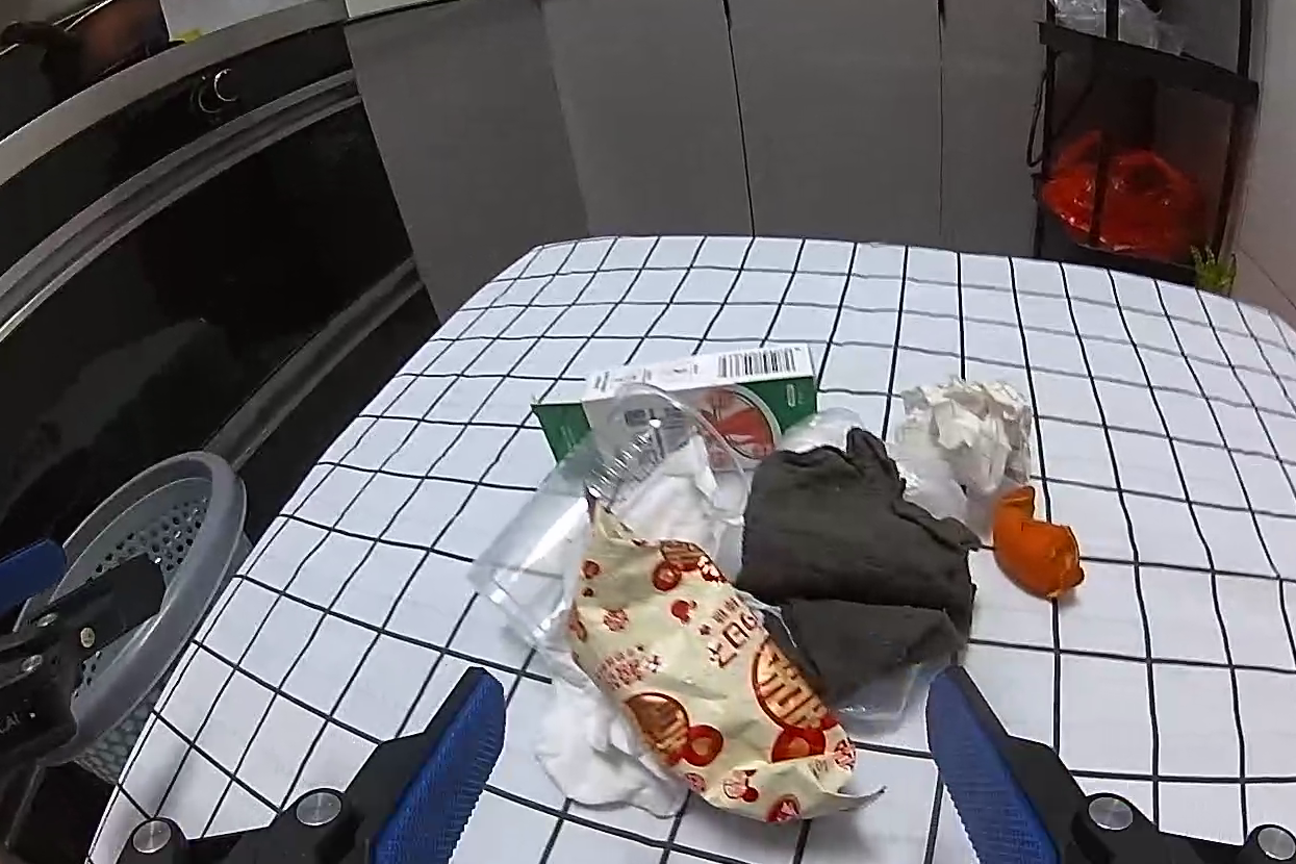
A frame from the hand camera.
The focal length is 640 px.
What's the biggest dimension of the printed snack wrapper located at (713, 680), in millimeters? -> Approximately 95 millimeters
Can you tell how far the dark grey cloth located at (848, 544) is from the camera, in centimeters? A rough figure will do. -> Approximately 20 centimeters
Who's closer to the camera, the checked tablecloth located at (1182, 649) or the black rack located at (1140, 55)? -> The checked tablecloth
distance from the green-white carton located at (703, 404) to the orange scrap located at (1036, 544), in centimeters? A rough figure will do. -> Approximately 15 centimeters
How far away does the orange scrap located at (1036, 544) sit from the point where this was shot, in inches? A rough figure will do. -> Approximately 9 inches
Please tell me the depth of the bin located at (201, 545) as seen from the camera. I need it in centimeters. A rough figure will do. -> Approximately 28 centimeters
